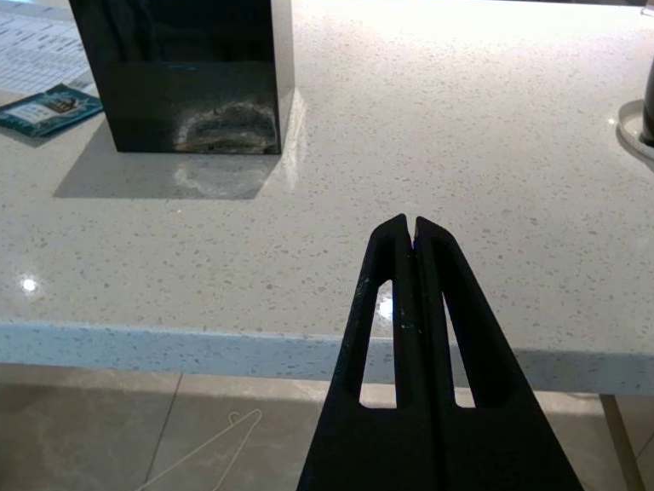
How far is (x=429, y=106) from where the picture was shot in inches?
19.93

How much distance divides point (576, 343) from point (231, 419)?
1.020 meters

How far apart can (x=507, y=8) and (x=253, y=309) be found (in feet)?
1.906

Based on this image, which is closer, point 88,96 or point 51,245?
point 51,245

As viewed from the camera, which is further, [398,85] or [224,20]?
[398,85]

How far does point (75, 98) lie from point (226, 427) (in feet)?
2.832

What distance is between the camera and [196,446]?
3.813ft

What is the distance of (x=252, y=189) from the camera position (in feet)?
1.343

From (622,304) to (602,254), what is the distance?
45 mm

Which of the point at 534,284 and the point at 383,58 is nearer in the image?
the point at 534,284

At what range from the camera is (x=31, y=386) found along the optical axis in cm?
128.6

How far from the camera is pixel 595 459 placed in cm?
113.7

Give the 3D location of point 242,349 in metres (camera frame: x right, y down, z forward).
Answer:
(-0.046, 0.057, 0.309)

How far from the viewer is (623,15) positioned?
0.682m

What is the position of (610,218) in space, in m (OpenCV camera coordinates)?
(0.200, -0.019, 0.378)

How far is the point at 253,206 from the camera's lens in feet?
1.293

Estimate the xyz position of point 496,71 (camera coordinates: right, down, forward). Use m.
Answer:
(0.174, -0.178, 0.563)

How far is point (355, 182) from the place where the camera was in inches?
16.37

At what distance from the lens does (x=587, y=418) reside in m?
1.202

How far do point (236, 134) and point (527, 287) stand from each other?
230 millimetres

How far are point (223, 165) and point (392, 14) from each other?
0.385 meters

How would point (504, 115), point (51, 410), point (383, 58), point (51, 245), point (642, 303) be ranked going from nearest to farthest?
point (642, 303) < point (51, 245) < point (504, 115) < point (383, 58) < point (51, 410)

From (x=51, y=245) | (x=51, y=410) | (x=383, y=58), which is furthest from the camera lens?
(x=51, y=410)
